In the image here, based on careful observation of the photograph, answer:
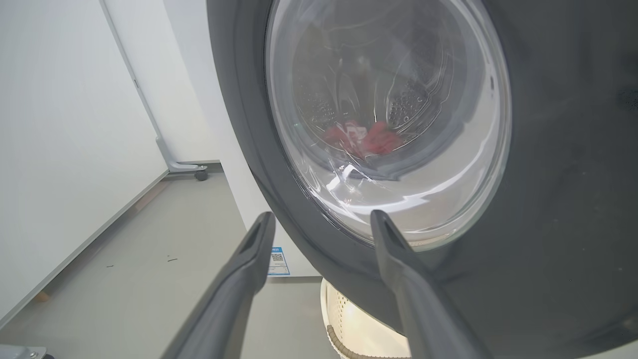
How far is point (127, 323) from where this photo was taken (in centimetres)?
56.0

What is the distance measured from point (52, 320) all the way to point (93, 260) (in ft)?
0.68

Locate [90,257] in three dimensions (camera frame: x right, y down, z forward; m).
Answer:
(-0.745, 0.262, 0.777)

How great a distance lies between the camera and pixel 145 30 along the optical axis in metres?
0.83

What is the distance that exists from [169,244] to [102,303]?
8.77 inches

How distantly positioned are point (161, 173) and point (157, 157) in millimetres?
73

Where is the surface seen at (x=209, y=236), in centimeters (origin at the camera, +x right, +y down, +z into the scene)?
(-35.2, 19.5, 79.7)

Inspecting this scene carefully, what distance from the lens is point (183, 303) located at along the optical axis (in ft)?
1.95

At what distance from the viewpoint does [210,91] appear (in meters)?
0.36

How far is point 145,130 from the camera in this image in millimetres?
995

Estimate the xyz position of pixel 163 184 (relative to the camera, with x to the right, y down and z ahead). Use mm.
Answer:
(-724, 34, 1140)

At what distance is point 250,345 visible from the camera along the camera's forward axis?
0.49 metres

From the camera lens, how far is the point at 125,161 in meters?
0.90

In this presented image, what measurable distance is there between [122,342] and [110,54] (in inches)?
35.78

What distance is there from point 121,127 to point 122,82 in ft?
0.56

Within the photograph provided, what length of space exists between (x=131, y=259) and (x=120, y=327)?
0.25 m

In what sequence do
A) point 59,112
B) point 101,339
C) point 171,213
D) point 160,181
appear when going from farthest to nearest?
point 160,181 → point 171,213 → point 59,112 → point 101,339

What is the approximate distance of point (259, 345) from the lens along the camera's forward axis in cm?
48.9

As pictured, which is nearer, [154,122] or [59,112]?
[59,112]

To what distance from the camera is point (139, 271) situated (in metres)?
0.70

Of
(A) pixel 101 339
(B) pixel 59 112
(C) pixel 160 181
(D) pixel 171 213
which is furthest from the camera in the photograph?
(C) pixel 160 181

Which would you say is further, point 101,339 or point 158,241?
point 158,241

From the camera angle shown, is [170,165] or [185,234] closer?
[185,234]
